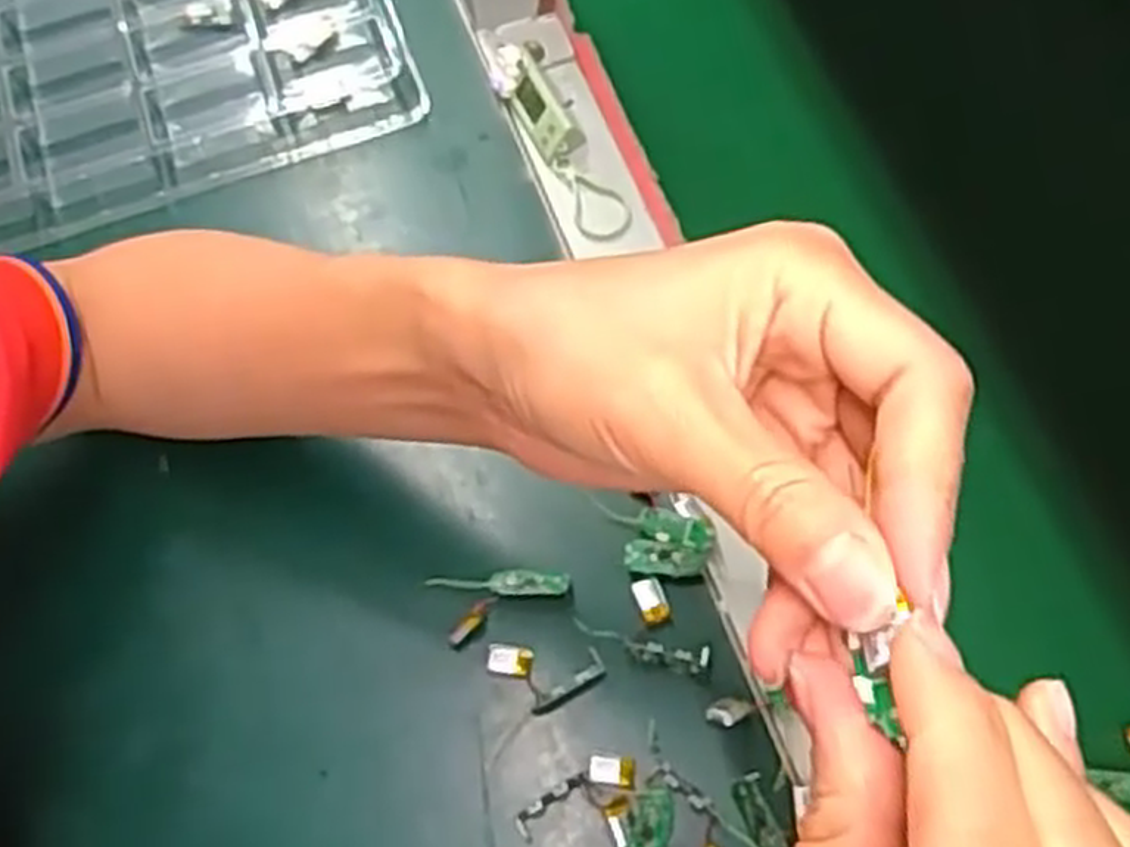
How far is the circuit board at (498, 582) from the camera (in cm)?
42.6
